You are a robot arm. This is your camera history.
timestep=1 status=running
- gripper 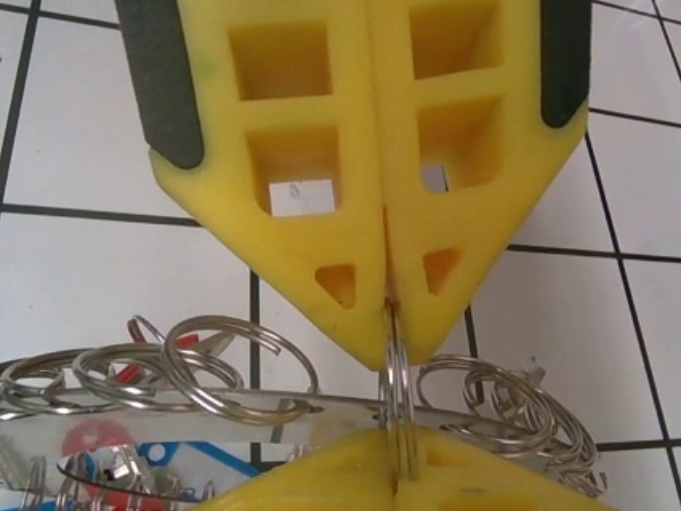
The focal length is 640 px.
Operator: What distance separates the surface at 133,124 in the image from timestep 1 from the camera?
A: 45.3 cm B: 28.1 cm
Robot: B
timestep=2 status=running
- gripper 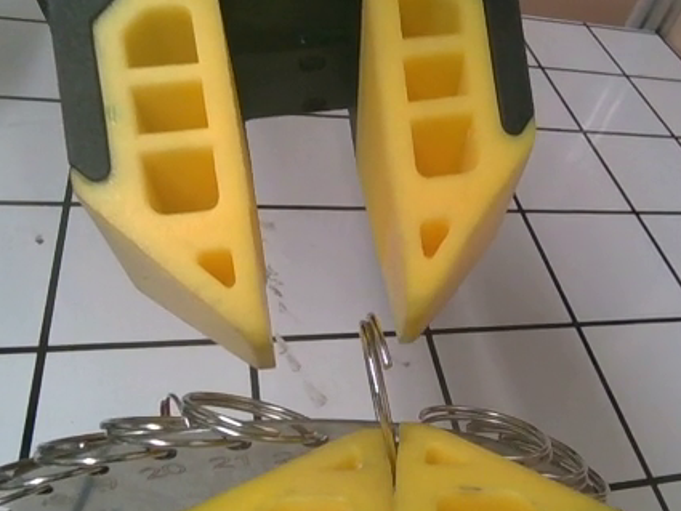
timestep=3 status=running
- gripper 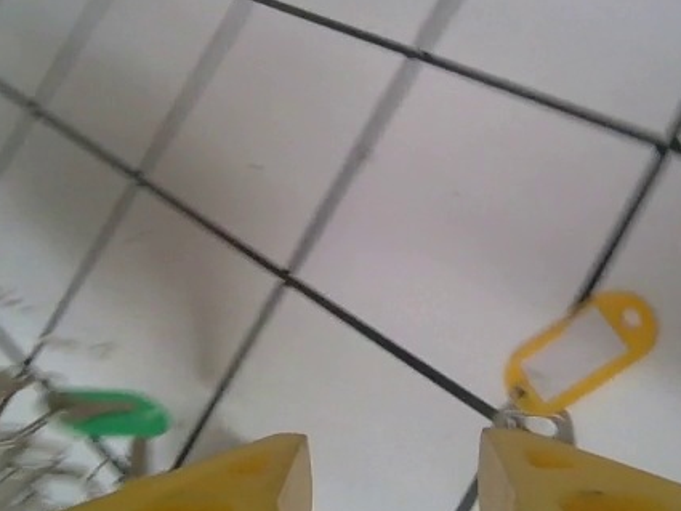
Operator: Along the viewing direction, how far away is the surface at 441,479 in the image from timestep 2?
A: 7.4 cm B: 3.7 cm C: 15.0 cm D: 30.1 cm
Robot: A
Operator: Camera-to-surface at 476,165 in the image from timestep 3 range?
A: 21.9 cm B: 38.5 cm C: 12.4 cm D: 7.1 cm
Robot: A
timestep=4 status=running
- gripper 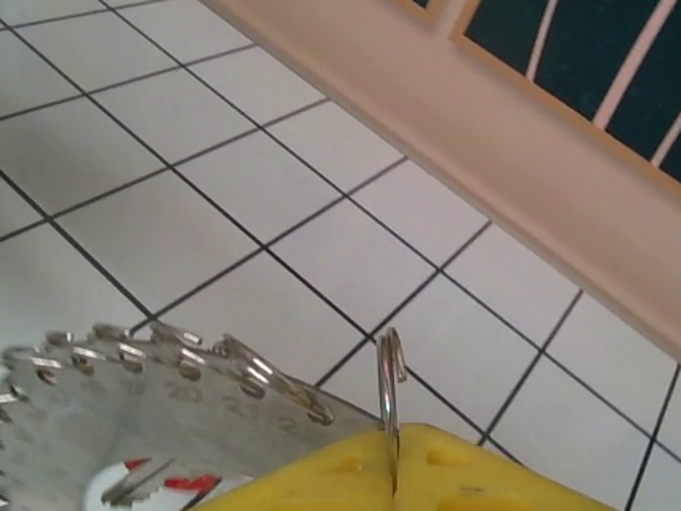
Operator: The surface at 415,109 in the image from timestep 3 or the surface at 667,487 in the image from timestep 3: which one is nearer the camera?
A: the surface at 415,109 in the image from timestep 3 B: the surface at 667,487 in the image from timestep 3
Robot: B
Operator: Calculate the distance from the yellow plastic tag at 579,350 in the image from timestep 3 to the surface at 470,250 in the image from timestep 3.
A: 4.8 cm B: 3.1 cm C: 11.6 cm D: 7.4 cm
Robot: A
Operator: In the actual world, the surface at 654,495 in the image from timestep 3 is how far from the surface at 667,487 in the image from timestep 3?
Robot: 0.3 cm
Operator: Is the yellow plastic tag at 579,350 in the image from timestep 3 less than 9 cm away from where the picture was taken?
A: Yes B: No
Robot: B
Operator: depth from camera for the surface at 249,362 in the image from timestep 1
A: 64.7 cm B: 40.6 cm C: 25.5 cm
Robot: C
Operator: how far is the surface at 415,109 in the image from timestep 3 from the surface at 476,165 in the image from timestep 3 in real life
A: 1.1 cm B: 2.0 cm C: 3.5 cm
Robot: C
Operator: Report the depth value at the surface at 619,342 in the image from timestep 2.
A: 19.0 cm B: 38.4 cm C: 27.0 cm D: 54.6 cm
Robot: B
